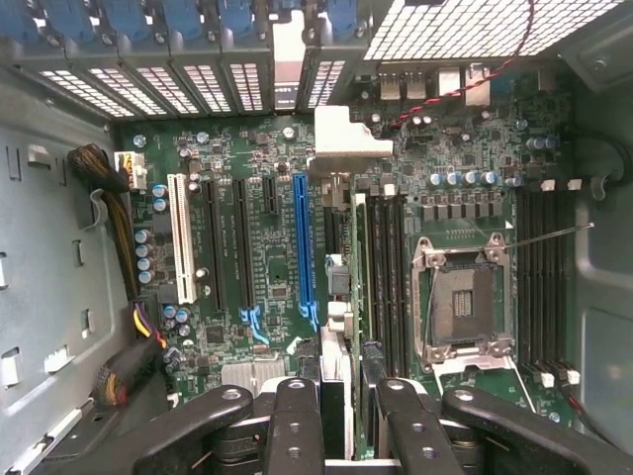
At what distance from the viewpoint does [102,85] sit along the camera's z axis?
18.5cm

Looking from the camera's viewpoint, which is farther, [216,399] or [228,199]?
[228,199]

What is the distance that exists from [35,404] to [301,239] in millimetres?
167

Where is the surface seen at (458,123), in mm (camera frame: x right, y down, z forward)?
(103, -86, 279)

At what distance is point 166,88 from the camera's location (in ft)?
0.646

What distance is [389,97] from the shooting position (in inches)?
10.14

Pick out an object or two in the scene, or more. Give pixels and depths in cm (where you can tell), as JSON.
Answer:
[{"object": "motherboard", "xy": [266, 268], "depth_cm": 27.3}, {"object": "gpu", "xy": [336, 365]}, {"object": "open metal processor socket", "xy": [466, 301], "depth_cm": 28.9}]

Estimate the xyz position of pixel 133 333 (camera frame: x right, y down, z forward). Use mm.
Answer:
(-124, 62, 264)

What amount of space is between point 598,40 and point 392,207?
14.5cm

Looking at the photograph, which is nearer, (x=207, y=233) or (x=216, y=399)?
(x=216, y=399)

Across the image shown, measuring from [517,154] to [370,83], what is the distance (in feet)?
0.402

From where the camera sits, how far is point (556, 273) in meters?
0.292

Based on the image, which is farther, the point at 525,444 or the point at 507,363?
the point at 507,363

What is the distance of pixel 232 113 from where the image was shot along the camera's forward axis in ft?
0.839

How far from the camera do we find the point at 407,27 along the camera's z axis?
19.1 cm

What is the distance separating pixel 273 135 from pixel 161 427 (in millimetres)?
214

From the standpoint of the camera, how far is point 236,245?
0.883ft

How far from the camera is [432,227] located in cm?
28.3
